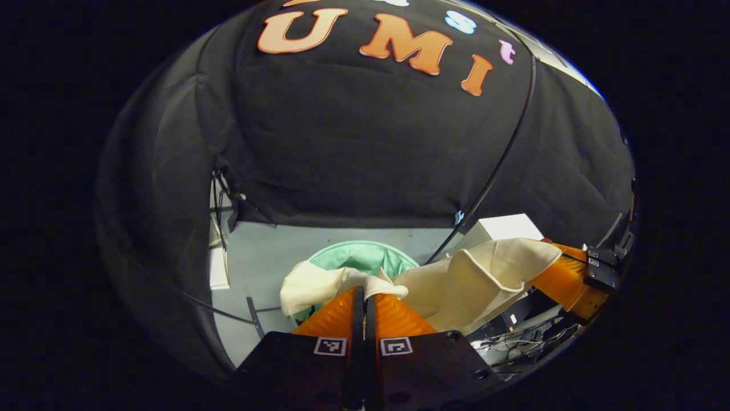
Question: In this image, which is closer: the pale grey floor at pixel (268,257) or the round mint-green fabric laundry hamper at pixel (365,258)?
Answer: the round mint-green fabric laundry hamper

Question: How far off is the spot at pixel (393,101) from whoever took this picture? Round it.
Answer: 25in

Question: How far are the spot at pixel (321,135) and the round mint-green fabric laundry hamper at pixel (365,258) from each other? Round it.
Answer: 23in

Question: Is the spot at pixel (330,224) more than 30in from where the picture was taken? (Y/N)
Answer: Y

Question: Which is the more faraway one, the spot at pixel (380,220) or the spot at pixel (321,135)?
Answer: the spot at pixel (380,220)

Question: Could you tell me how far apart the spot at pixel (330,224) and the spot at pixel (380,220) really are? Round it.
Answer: 12in

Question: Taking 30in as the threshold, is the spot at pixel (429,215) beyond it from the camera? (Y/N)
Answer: Y

